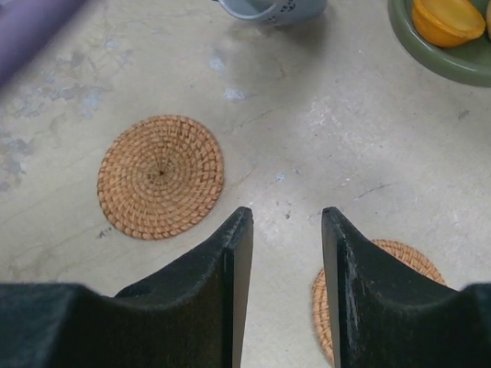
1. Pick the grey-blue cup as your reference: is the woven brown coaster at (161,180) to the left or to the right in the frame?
Left.
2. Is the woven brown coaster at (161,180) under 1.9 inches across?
Nope.
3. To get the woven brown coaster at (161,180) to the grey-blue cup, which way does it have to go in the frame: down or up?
Up.
